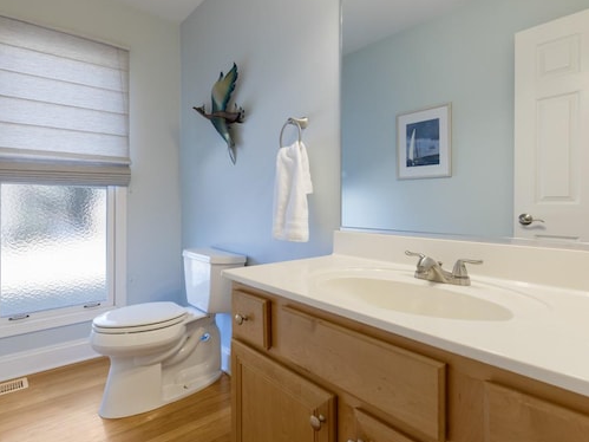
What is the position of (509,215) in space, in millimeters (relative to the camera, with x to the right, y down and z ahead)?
(609, -17, 1038)

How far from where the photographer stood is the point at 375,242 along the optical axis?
129cm

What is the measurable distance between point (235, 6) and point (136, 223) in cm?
155

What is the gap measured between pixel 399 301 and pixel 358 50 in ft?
3.17

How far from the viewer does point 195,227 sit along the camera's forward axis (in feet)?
7.85

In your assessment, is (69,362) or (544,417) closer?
(544,417)

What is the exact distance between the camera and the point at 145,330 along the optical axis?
1.56 meters

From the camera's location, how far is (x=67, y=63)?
6.55 feet

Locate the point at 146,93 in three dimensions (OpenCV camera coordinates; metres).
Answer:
(-1.07, -0.92, 2.35)

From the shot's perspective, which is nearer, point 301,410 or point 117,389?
point 301,410

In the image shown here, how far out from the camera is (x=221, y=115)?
1898mm

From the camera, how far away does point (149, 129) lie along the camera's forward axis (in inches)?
93.1

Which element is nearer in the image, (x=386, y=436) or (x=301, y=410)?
(x=386, y=436)

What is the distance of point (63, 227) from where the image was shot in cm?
207

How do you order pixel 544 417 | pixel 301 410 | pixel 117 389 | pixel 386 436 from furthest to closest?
pixel 117 389 → pixel 301 410 → pixel 386 436 → pixel 544 417

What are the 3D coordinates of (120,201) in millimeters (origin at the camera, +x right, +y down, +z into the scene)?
(-1207, -135, 2253)

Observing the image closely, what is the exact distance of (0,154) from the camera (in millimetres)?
1761

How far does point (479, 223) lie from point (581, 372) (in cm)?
66

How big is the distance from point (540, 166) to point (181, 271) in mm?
2298

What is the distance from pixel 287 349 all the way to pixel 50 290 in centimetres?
190

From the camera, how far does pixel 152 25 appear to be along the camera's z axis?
7.75ft

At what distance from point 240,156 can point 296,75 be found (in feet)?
1.90

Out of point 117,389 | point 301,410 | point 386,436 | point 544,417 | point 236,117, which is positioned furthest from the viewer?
point 236,117
